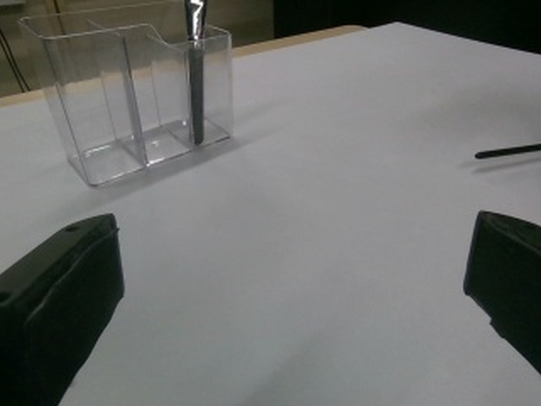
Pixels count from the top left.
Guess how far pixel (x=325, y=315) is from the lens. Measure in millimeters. 183 millimeters
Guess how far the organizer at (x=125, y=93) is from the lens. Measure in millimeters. 236 millimeters
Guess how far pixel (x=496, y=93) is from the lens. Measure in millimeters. 421 millimeters
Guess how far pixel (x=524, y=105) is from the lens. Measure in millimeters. 398 millimeters
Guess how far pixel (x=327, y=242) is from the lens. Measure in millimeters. 224 millimeters
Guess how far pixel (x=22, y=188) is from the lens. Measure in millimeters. 254 millimeters
